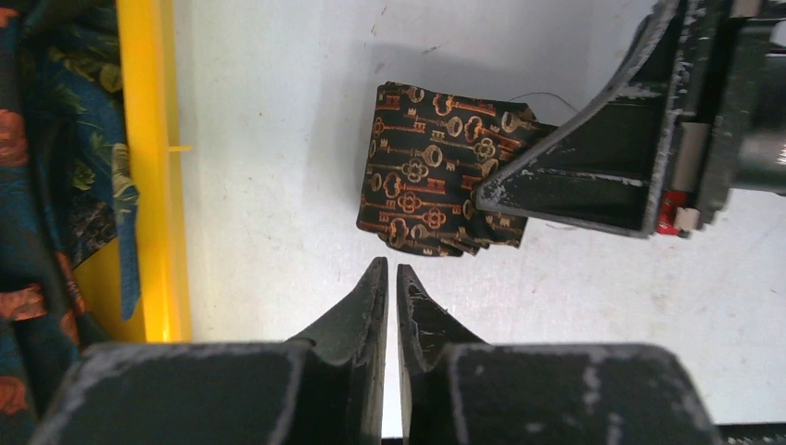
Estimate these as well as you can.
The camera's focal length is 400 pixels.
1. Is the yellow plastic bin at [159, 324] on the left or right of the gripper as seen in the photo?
Left for the yellow plastic bin at [159, 324].
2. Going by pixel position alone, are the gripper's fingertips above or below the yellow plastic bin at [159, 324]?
The gripper's fingertips appear above the yellow plastic bin at [159, 324] in the image.
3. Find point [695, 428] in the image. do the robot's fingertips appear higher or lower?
In the image, the robot's fingertips appear higher than point [695, 428].
